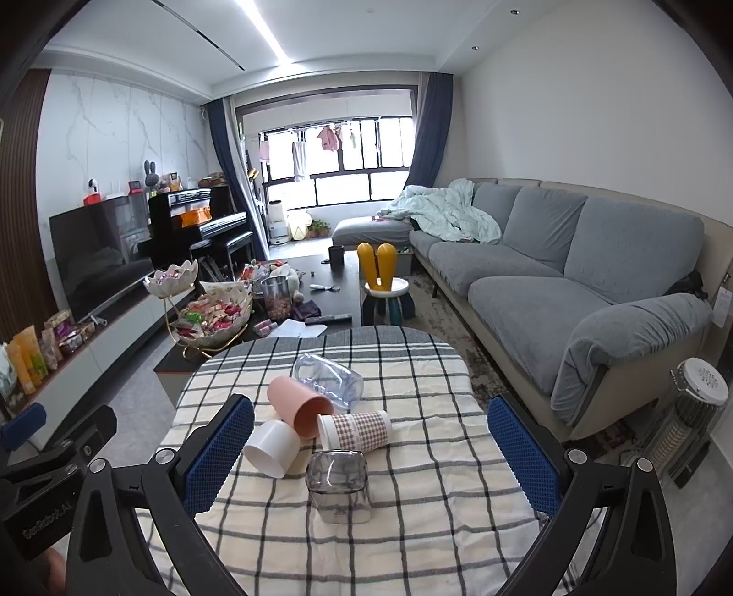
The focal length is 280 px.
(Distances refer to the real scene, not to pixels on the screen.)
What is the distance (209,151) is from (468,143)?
3.338 m

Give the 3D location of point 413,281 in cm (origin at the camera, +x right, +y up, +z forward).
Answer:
(36.0, 28.7, 234.2)

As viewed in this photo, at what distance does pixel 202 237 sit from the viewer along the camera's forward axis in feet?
6.848

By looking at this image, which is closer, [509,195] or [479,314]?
[479,314]

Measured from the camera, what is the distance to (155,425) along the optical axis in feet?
3.221

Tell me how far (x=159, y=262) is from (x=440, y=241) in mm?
2464

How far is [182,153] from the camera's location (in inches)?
90.61

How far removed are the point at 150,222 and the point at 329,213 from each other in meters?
3.143

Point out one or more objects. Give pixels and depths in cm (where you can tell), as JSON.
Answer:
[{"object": "checked tablecloth", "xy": [412, 541], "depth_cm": 24.3}, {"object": "pink cup", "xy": [300, 411], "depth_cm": 38.4}, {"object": "white cup", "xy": [270, 449], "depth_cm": 31.4}, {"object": "heater", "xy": [687, 422]}, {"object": "checked paper cup", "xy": [355, 429], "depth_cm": 34.7}, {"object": "smoky grey square glass", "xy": [339, 486]}]

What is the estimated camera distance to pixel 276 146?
371.7cm

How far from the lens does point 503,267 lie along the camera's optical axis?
52.47 inches

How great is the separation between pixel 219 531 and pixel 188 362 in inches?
25.57

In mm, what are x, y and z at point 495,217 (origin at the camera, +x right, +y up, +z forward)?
(996, 784, 2009)

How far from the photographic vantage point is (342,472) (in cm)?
25.3

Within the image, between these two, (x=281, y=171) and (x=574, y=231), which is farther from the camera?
(x=281, y=171)

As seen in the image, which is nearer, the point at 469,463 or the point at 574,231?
the point at 469,463

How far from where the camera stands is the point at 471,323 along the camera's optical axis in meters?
1.313

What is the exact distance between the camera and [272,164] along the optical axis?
391.4 cm
